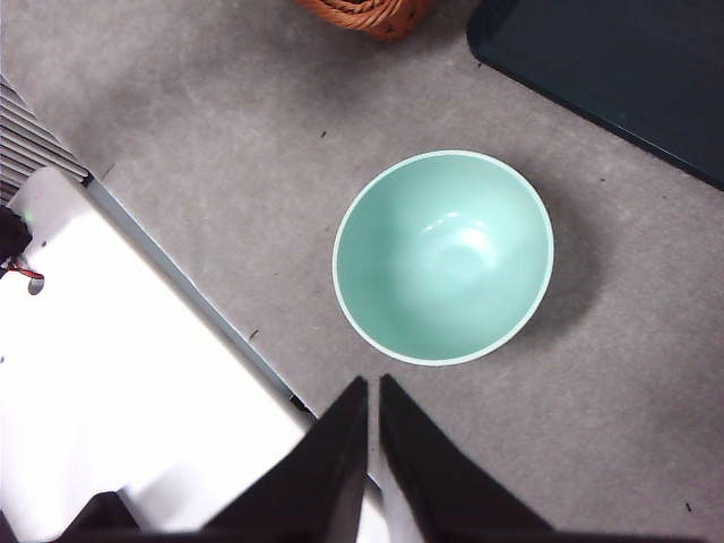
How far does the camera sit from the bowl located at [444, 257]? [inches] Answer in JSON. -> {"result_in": 12.8}
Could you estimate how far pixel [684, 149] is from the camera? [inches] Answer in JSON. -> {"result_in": 11.4}
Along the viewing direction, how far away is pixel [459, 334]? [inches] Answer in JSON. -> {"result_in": 11.6}
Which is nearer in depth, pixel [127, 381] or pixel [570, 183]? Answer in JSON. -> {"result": "pixel [570, 183]"}
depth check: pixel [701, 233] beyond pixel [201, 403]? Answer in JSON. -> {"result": false}
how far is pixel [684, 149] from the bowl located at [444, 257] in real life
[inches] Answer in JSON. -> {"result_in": 5.8}
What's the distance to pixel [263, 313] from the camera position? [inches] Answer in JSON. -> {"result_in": 14.3}
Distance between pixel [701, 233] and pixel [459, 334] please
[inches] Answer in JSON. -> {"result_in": 5.6}
